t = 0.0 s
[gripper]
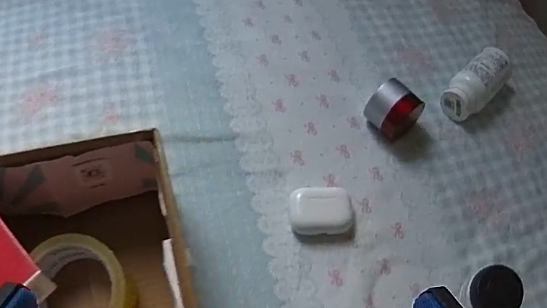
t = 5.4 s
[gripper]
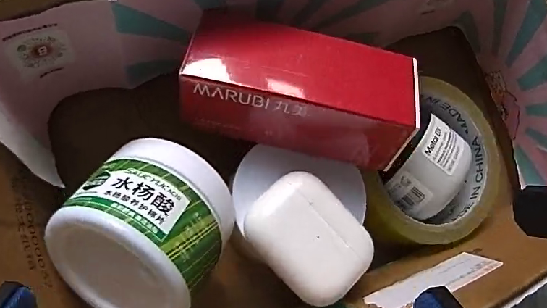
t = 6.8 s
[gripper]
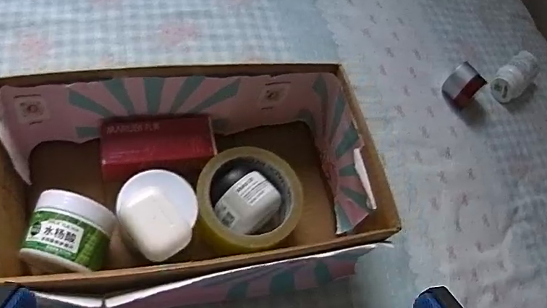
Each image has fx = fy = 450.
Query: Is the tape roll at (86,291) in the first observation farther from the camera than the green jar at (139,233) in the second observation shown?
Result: yes
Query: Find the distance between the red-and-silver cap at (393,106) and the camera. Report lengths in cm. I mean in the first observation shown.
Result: 41.4 centimetres
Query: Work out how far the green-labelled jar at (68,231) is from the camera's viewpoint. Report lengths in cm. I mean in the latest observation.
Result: 31.9 centimetres
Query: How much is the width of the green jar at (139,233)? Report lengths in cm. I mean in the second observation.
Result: 6.3 centimetres
